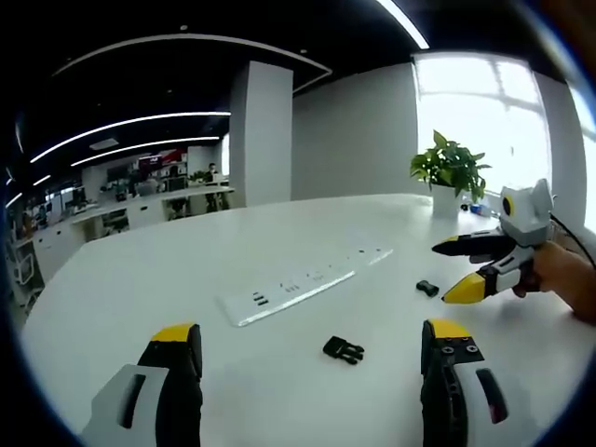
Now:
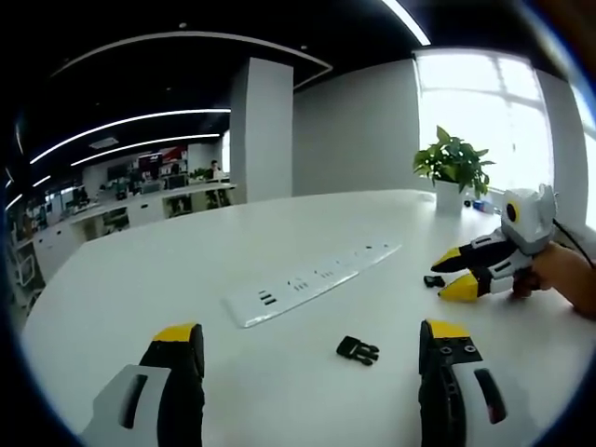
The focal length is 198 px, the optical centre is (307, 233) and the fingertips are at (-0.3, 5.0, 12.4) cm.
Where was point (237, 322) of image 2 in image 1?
[231, 321]
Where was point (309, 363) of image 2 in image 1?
[298, 361]
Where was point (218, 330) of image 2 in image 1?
[214, 328]
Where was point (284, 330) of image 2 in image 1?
[275, 329]
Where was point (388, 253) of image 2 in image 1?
[381, 257]
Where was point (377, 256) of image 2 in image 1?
[370, 260]
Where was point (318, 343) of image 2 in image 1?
[308, 343]
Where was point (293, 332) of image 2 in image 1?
[284, 332]
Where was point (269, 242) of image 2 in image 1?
[265, 246]
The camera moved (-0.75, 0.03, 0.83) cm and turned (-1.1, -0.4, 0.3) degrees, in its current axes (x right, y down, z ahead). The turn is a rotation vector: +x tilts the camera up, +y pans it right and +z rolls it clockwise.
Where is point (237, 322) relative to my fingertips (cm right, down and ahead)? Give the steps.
Match in image 1: (231, 321)
Lens distortion: too large to triangulate
Depth by eye ≈ 17.0 cm
Right of the camera ≈ -6.8 cm
Down from the camera ≈ 8.6 cm
From the fingertips = (right, down, depth) − fingertips = (-6.8, 8.6, 17.0) − (-0.3, 5.0, 12.4) = (-6.5, 3.6, 4.6) cm
Between the fingers? no
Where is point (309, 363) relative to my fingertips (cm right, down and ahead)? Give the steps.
Match in image 1: (298, 361)
Lens distortion: too large to triangulate
Depth by eye ≈ 12.9 cm
Right of the camera ≈ 0.2 cm
Down from the camera ≈ 10.0 cm
From the fingertips = (right, down, depth) − fingertips = (0.2, 10.0, 12.9) − (-0.3, 5.0, 12.4) = (0.5, 5.0, 0.5) cm
Between the fingers? no
